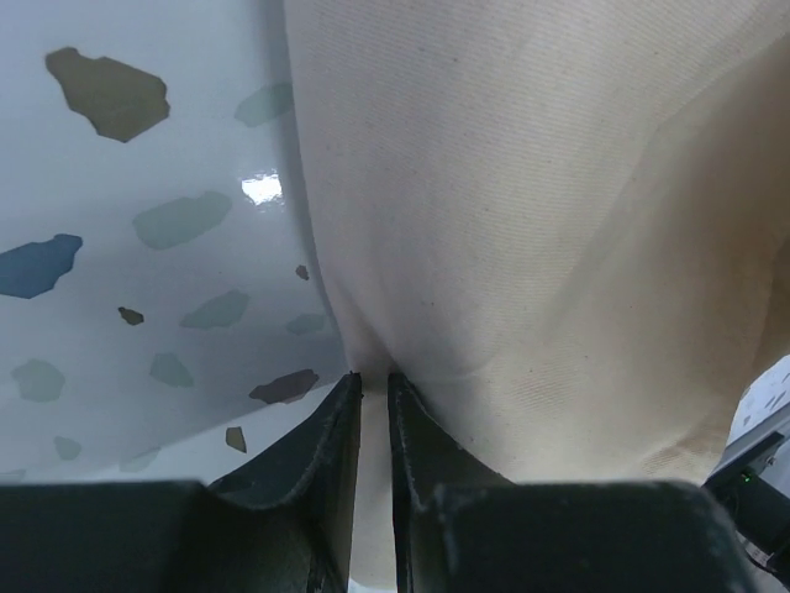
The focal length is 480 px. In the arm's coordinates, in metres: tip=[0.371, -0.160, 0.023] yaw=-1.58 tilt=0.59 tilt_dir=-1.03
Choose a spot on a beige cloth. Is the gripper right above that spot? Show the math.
Beige cloth: pixel (549, 182)
Spot straight below the gripper: (376, 380)
Offset right in the image ≈ 0.031 m
Offset up in the image ≈ 0.065 m
Image right, in the arm's axes = (cos(yaw), sin(yaw)) = (cos(-1.58), sin(-1.58)) = (-0.009, -1.000)
Image up, in the arm's axes = (-sin(yaw), cos(yaw)) = (1.000, -0.009)
Move = offset right × image right + offset up × image up = 0.031 × (-0.009, -1.000) + 0.065 × (1.000, -0.009) = (0.065, -0.032) m
New position = tip + move = (0.371, -0.160) + (0.065, -0.032) = (0.436, -0.192) m
Length of the move = √(0.065² + (-0.032)²) = 0.072 m
Lined up (within 0.02 m)? 0.072 ≥ 0.02, so no
